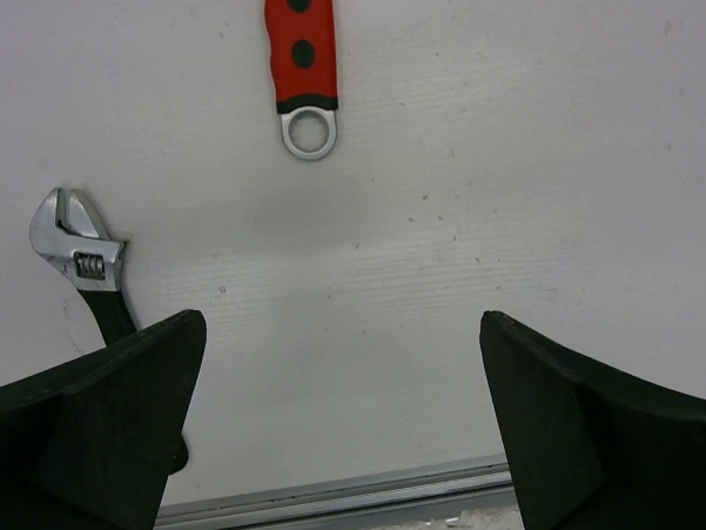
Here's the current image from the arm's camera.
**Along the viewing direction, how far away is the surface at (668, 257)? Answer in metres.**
around 0.292 m

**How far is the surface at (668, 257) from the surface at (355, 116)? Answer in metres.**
around 0.221 m

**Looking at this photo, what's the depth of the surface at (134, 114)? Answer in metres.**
around 0.254 m

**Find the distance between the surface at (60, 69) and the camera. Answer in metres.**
around 0.247 m

